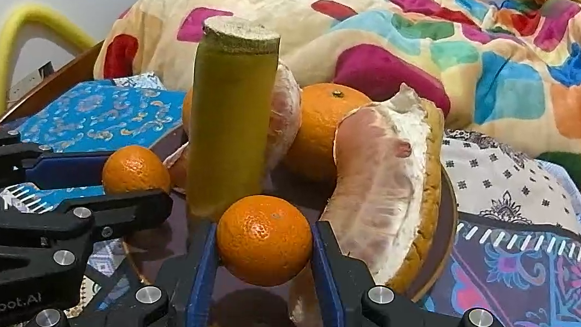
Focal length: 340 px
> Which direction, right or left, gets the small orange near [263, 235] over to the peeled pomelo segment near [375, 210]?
right
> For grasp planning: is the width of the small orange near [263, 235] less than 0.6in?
no
